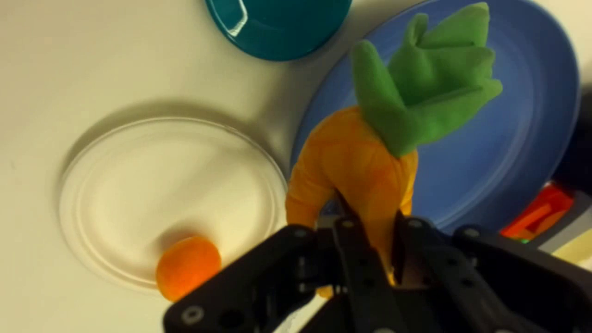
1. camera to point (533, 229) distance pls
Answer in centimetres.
Approx. 34.5cm
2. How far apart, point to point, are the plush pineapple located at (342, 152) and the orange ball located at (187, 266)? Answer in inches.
Approx. 7.6in
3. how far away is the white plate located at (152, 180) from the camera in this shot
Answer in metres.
Approx. 0.269m
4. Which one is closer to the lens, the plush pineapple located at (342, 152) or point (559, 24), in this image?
The plush pineapple located at (342, 152)
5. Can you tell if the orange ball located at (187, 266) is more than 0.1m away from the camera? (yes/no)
Yes
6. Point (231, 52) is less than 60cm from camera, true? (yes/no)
Yes
